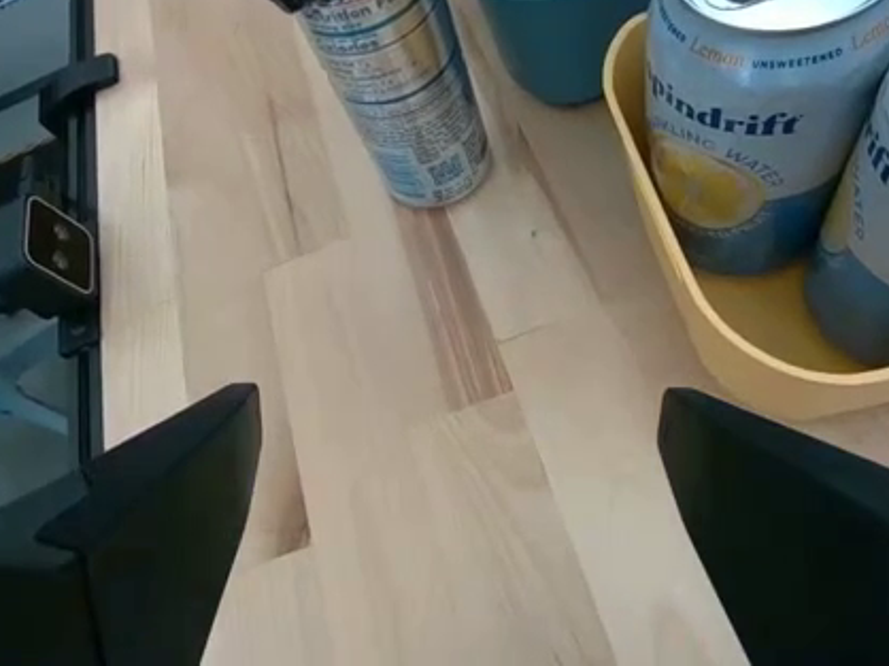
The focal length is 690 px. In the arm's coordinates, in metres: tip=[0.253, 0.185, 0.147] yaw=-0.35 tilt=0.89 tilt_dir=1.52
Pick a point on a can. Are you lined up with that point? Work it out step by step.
Can: at (386, 50)
Spot straight below the gripper: (583, 535)
Gap right in the picture ≈ -0.040 m
Gap up in the picture ≈ 0.153 m
Picture right, in the arm's axes = (cos(yaw), sin(yaw)) = (cos(-0.35), sin(-0.35)) = (0.939, -0.343)
Picture up, in the arm's axes = (-sin(yaw), cos(yaw)) = (0.343, 0.939)
Move = gap right × picture right + gap up × picture up = -0.040 × (0.939, -0.343) + 0.153 × (0.343, 0.939) = (0.015, 0.157) m
New position = tip + move = (0.253, 0.185) + (0.015, 0.157) = (0.268, 0.342) m
Length of the move = √(0.015² + 0.157²) = 0.158 m
Lined up (within 0.02 m)? 0.158 ≥ 0.02, so no
